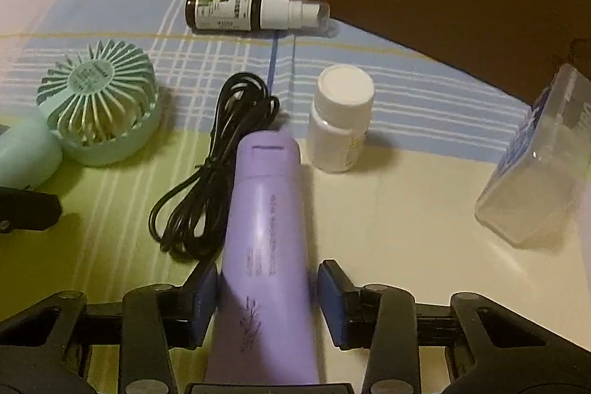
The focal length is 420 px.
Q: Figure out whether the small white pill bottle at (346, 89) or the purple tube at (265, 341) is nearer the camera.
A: purple tube
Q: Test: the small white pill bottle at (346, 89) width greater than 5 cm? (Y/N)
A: N
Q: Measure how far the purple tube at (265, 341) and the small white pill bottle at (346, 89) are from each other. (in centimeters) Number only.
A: 10
